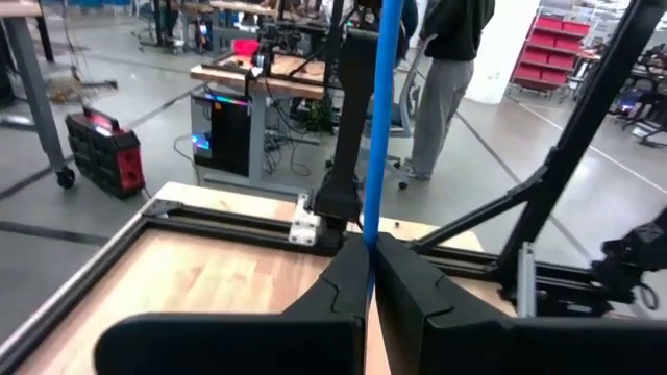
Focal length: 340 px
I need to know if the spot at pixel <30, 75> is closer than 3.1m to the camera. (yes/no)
yes
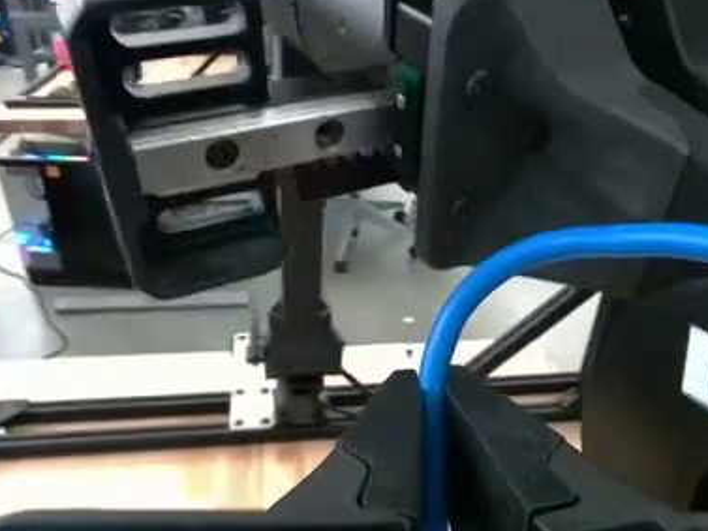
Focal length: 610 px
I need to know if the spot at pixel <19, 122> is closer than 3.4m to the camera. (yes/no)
yes
